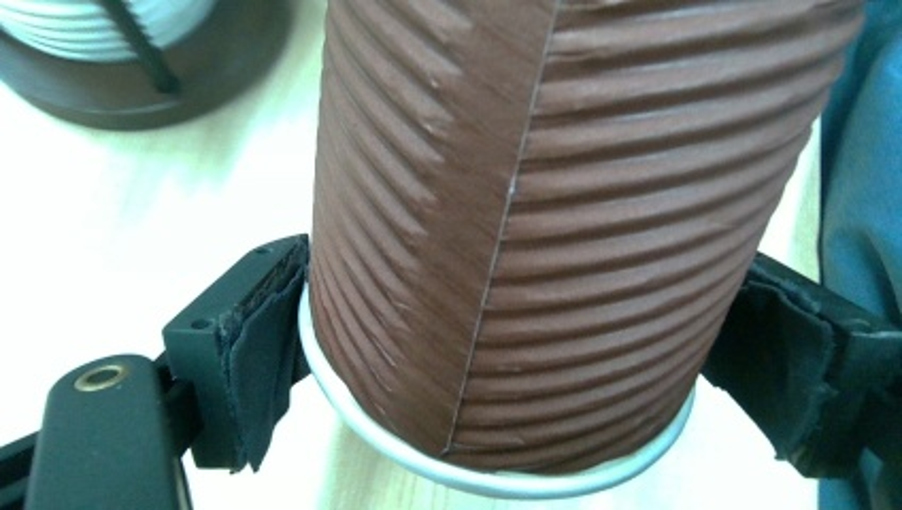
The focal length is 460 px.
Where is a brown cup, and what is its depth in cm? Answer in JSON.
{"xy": [562, 139], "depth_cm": 4.6}
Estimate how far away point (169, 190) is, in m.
0.16
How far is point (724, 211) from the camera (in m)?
0.05
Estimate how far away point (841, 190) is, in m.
0.19
